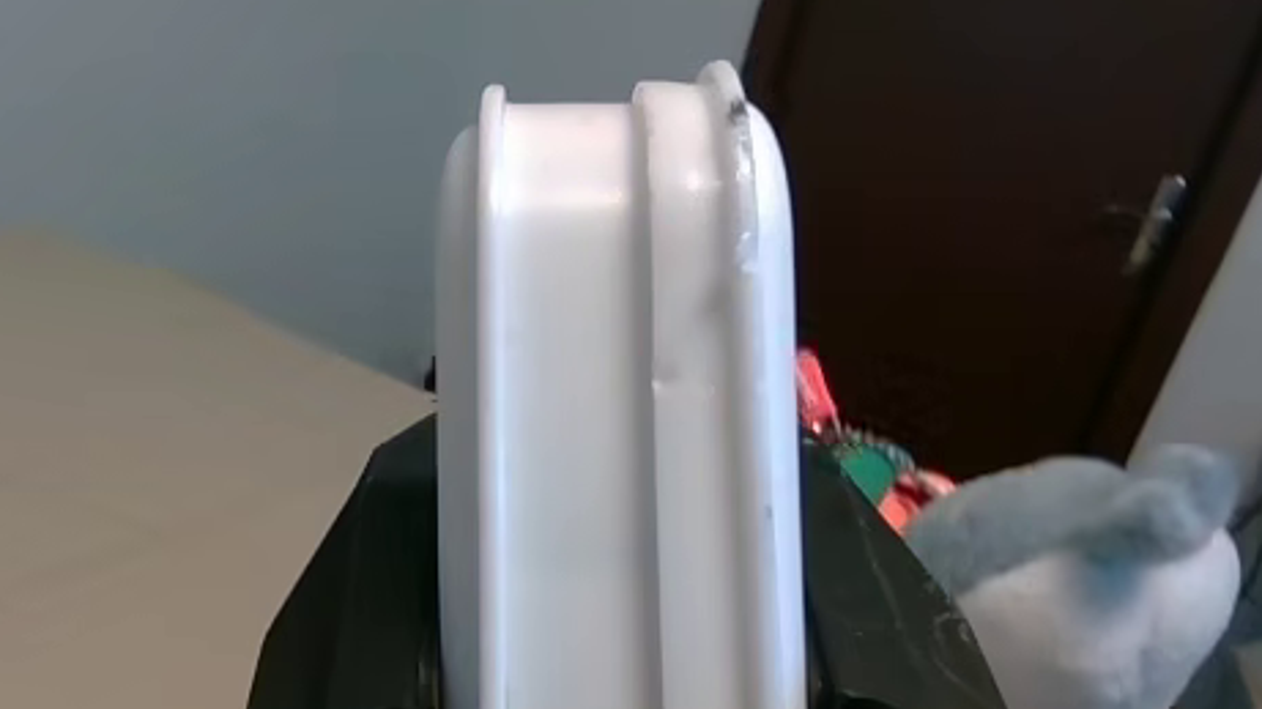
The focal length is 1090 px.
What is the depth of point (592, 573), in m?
0.08
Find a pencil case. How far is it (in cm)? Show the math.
Location: (628, 483)
Edges: (439, 481), (795, 469)
Apparent span = sqrt((795 - 439)^2 + (481 - 469)^2) = 356 px
Actual span ≈ 2.8 cm
Depth = focal length * actual span / apparent span = 1090 * 2.8 / 356 = 8.6 cm
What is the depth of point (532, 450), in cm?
8.6
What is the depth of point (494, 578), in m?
0.08
